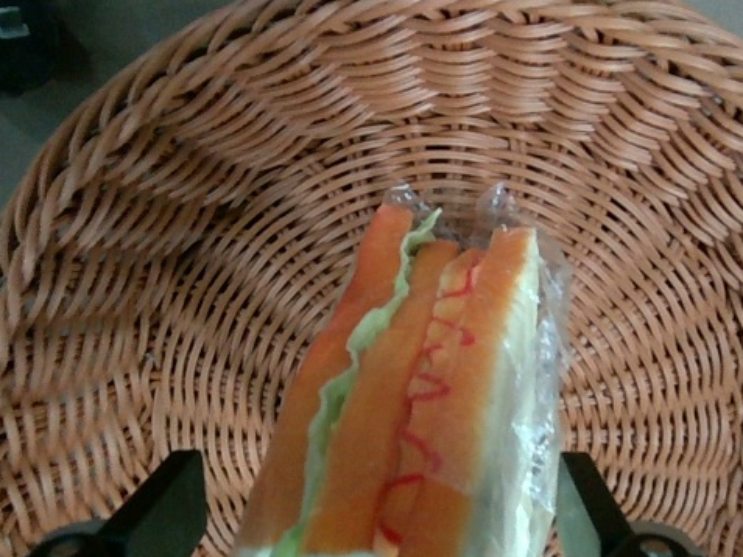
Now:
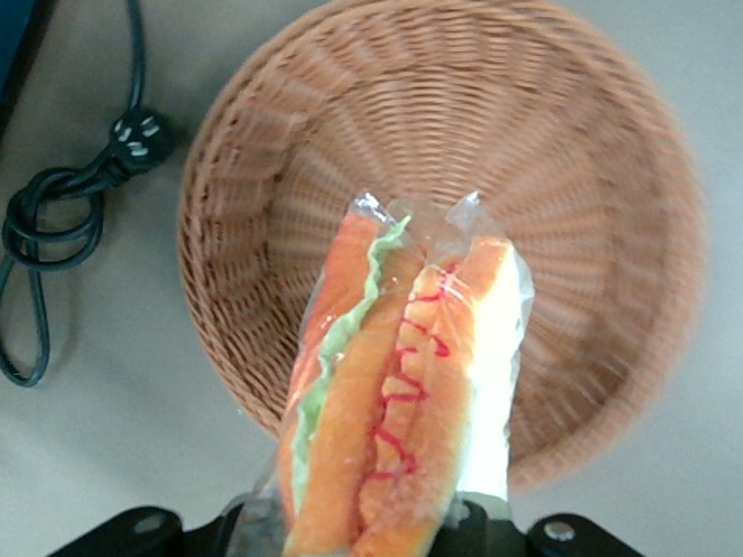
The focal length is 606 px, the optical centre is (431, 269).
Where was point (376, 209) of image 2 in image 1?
moved
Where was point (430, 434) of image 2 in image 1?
moved
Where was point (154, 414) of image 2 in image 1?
out of view
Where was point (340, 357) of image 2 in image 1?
moved
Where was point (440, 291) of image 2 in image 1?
moved
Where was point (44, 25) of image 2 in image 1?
out of view
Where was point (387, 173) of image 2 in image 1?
hidden
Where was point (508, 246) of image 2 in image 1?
moved
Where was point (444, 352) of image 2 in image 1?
moved
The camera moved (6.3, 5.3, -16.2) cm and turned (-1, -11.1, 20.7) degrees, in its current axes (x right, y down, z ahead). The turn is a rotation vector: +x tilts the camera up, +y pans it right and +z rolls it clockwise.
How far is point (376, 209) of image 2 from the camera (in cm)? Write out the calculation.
Match in image 1: it moved, so can't triangulate
Depth ~ 19.1 cm
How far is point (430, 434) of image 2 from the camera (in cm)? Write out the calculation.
Match in image 1: it moved, so can't triangulate
Depth ~ 11.5 cm
